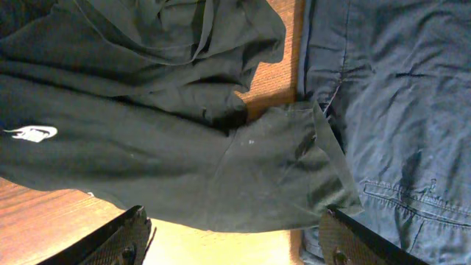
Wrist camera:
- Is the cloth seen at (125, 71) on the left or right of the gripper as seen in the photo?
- Left.
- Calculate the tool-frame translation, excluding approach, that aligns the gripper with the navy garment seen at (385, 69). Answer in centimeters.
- Right 16.0 cm / up 2.7 cm.
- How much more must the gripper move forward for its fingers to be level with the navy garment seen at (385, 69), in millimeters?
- 185 mm.
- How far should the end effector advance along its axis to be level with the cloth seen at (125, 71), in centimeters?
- 21.6 cm.
